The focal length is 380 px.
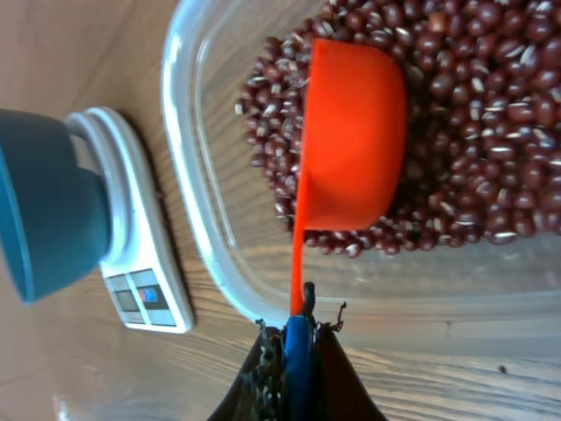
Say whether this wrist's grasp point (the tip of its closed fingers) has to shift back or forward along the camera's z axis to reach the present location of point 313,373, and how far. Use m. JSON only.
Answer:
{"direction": "back", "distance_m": 0.023}

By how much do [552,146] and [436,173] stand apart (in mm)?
34

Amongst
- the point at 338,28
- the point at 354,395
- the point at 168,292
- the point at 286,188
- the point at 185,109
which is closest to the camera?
the point at 354,395

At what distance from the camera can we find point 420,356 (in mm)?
171

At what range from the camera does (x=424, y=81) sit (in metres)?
0.118

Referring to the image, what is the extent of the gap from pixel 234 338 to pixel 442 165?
0.226 m

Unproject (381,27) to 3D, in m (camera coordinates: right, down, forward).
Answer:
(0.033, -0.059, 0.120)

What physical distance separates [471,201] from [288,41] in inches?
3.32

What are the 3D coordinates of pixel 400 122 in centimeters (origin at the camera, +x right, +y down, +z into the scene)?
(3.6, -2.6, 11.0)

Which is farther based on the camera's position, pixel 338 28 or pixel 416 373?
pixel 416 373

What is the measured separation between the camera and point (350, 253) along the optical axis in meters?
0.147

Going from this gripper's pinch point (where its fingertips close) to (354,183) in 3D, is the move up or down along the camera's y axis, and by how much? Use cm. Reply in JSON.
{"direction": "up", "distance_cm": 4.2}

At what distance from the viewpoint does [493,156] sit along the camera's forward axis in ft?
0.355

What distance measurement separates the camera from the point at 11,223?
396mm

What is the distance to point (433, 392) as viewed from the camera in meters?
0.169

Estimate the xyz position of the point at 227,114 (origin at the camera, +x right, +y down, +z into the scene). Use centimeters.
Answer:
(-3.4, -6.2, 24.8)

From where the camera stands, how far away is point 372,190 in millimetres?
110

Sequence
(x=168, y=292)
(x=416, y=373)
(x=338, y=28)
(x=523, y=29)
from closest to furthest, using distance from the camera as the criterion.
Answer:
(x=523, y=29)
(x=338, y=28)
(x=416, y=373)
(x=168, y=292)

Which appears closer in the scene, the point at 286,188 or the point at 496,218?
the point at 496,218

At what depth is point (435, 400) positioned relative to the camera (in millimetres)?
169

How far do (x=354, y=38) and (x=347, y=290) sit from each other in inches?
4.87

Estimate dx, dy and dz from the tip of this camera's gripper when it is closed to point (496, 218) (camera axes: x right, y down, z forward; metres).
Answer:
(0.058, -0.032, 0.014)

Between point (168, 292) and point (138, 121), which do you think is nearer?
point (168, 292)

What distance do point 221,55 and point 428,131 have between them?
6.49 inches

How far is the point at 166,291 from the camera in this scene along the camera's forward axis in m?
0.327

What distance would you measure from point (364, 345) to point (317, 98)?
5.49 inches

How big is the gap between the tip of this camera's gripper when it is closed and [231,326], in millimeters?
210
